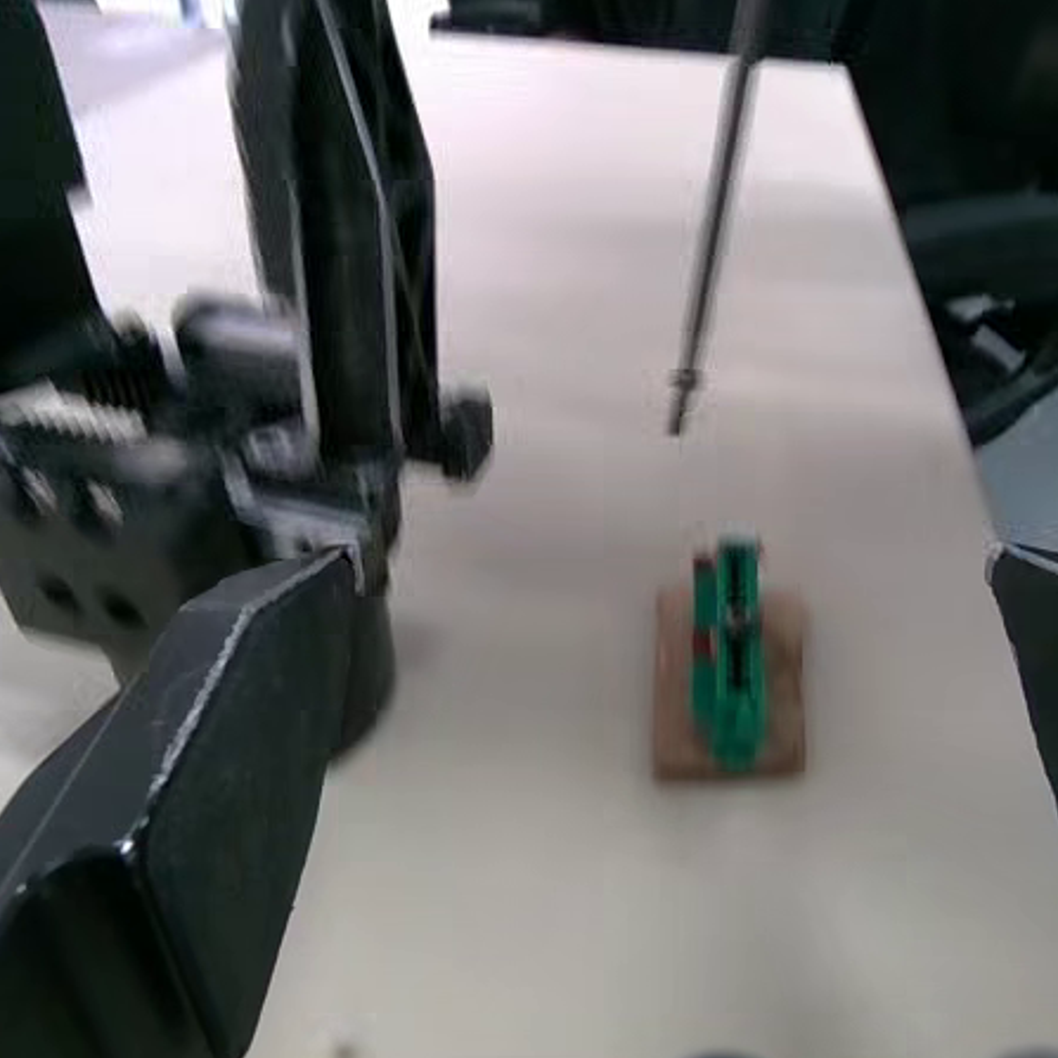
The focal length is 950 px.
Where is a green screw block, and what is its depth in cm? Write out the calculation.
Pixel: (727, 590)
Edges: (692, 654), (763, 654)
Size in the image = 763 − 692 = 71 px
Physical size ≈ 1.3 cm
Depth = focal length × physical size ÷ size in the image = 950 × 1.3 ÷ 71 = 17.4 cm
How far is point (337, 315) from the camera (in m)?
0.120
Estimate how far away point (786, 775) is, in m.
0.171
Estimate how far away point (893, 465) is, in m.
0.254
